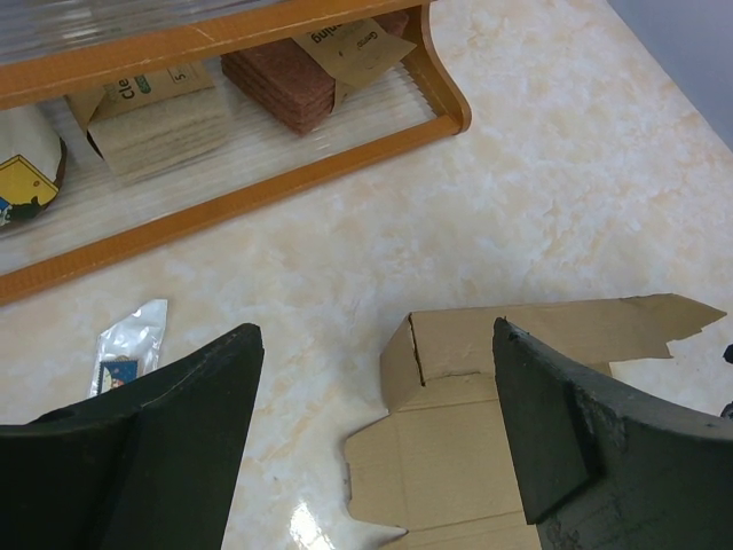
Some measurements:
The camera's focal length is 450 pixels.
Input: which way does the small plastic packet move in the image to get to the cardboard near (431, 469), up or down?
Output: down
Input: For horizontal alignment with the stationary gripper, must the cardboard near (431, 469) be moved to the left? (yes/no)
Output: yes
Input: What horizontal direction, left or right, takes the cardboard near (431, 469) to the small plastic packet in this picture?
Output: left
